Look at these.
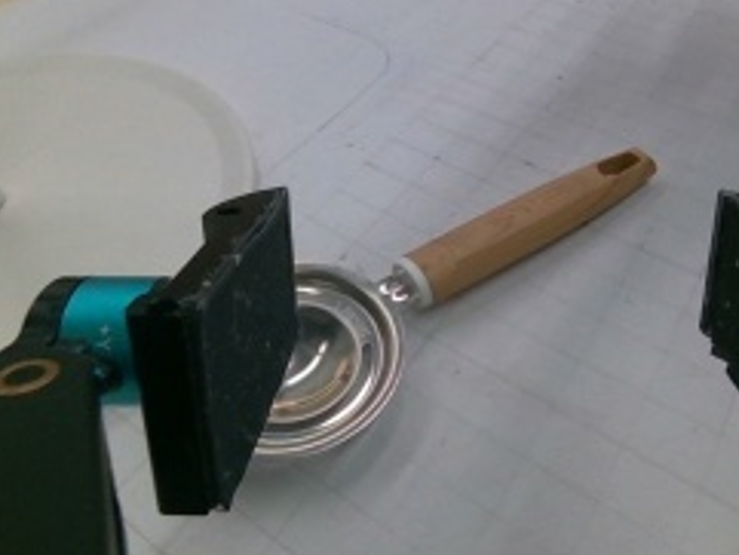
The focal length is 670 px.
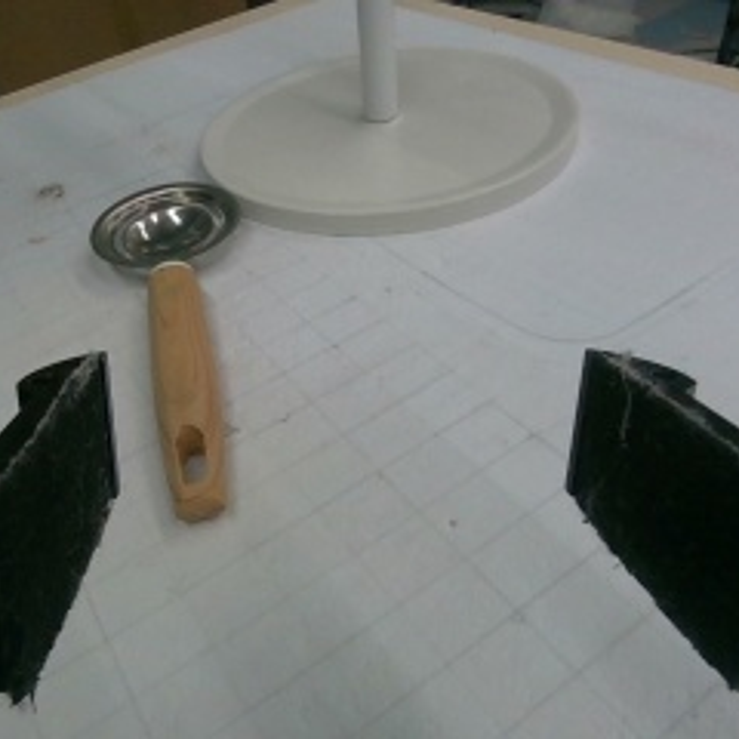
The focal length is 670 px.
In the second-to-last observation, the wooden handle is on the right.
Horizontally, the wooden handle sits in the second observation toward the left.
